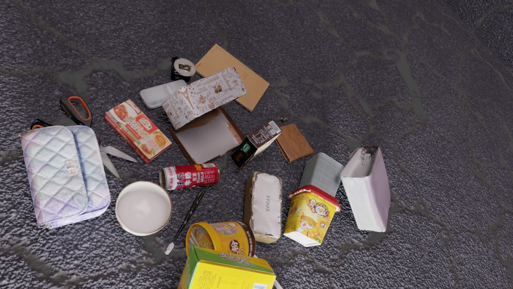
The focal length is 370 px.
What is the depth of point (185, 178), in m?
0.837
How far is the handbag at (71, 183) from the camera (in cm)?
72.6
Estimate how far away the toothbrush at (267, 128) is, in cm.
107.0
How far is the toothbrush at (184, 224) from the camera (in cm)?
83.1
